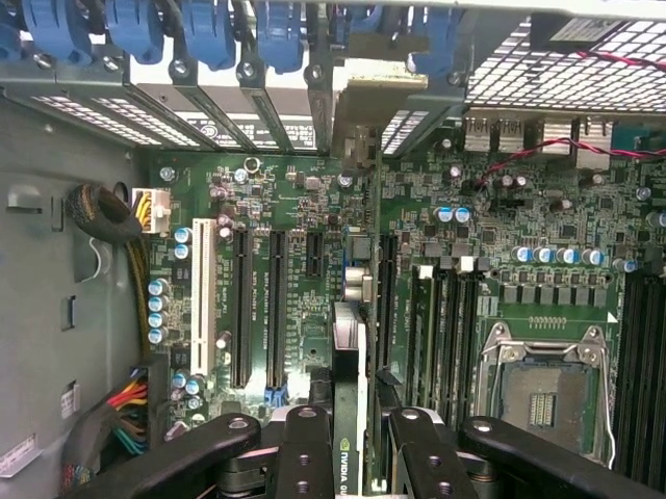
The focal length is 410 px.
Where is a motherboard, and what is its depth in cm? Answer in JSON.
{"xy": [484, 285], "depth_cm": 23.4}
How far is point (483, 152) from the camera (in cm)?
22.5
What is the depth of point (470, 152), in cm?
22.8
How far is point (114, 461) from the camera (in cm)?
20.3
